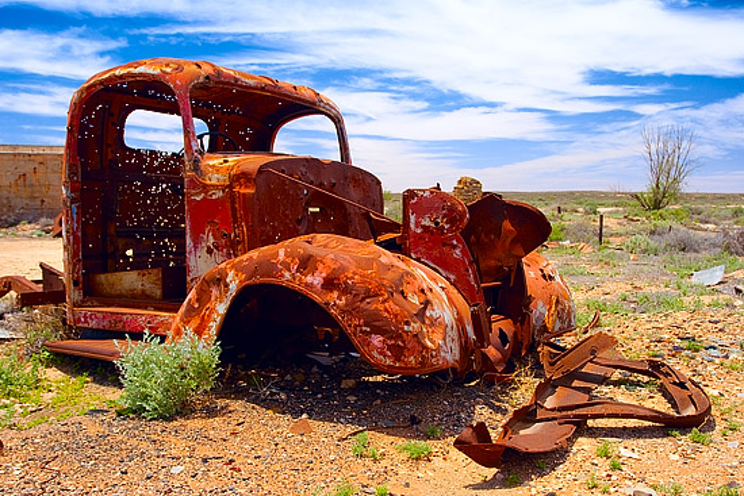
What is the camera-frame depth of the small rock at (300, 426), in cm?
343.2
